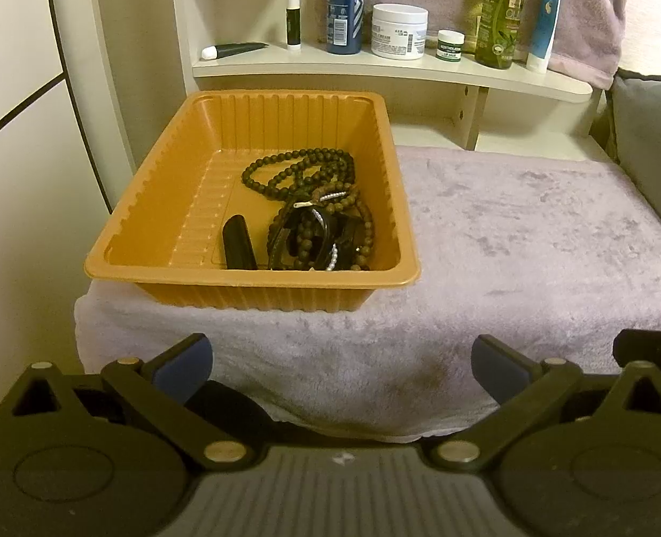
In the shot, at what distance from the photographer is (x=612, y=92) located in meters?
0.449

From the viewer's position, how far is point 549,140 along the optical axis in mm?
523

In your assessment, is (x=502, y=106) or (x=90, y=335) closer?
(x=90, y=335)

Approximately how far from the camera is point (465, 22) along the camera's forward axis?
1.342ft

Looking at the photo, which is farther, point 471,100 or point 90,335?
point 471,100

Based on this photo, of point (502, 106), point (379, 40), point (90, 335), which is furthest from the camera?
point (502, 106)

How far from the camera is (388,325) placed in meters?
0.293

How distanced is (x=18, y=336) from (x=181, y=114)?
37.3 cm

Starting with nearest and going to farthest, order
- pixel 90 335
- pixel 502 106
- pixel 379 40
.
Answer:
pixel 90 335 < pixel 379 40 < pixel 502 106

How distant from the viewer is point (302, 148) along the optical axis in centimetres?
44.4

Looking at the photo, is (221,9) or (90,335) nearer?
(90,335)

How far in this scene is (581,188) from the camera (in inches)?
16.60

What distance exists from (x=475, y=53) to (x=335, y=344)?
0.376 m

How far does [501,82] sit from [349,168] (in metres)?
0.206

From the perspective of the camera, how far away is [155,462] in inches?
2.16

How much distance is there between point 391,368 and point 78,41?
0.575 m

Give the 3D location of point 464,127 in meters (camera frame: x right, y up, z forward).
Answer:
(0.173, 0.182, 0.473)

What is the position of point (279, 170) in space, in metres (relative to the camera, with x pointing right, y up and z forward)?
(-0.055, 0.104, 0.409)

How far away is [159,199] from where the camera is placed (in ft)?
1.032

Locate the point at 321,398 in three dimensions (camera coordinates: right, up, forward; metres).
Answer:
(-0.007, -0.107, 0.313)

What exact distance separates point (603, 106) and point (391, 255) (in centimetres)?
49.4

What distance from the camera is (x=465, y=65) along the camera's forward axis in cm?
39.9

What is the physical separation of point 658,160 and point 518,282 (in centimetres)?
30.1
